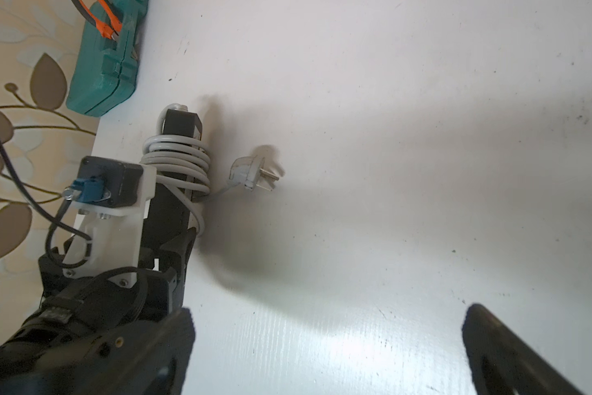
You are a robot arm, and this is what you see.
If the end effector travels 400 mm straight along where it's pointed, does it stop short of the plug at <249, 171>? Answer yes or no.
No.
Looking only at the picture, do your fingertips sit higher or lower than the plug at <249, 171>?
Lower.
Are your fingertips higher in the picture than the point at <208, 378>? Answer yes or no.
Yes.
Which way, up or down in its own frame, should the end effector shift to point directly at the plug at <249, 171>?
Down.
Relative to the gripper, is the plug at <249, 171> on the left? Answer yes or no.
Yes.
